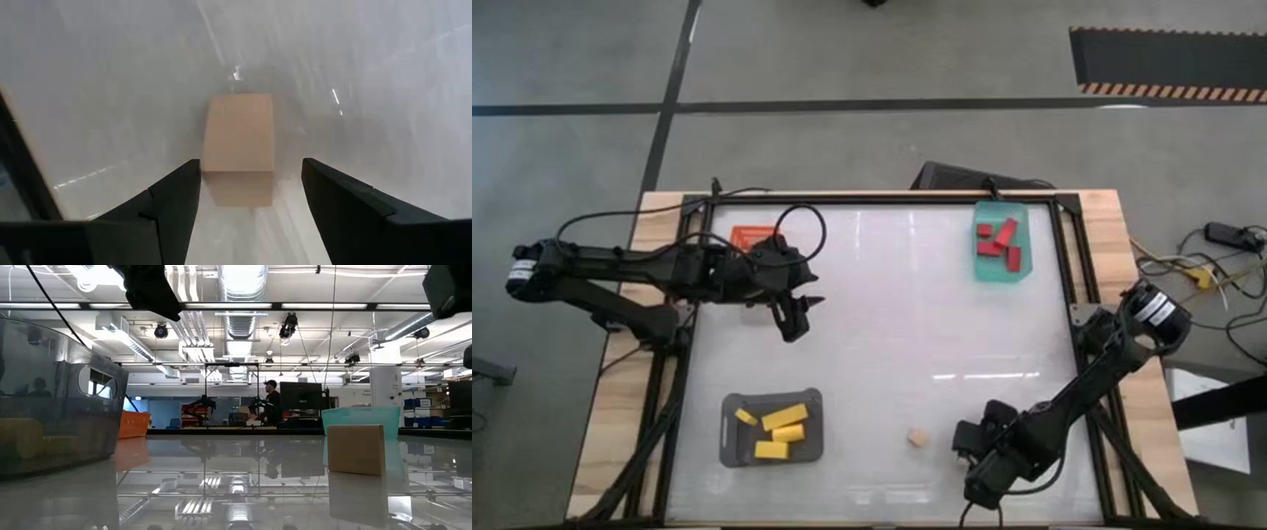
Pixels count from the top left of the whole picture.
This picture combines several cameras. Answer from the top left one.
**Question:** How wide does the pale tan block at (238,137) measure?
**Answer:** 3.1 cm.

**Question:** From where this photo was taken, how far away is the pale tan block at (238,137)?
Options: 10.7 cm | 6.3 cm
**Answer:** 10.7 cm

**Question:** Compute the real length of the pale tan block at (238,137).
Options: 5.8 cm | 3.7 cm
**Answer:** 5.8 cm

